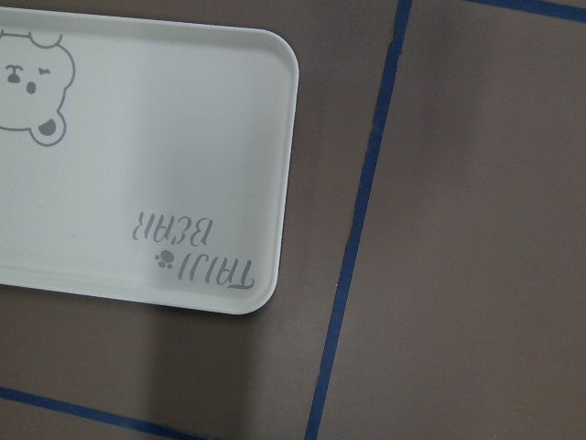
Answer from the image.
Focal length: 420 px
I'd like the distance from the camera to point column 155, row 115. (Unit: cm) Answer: 34.1 centimeters.
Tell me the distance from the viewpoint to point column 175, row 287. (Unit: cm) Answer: 35.2 centimeters.
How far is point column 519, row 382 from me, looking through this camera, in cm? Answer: 34.4 centimeters.
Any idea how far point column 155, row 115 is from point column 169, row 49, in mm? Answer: 52 millimeters.
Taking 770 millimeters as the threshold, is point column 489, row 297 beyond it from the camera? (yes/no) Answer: No.
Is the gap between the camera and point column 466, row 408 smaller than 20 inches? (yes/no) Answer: Yes.
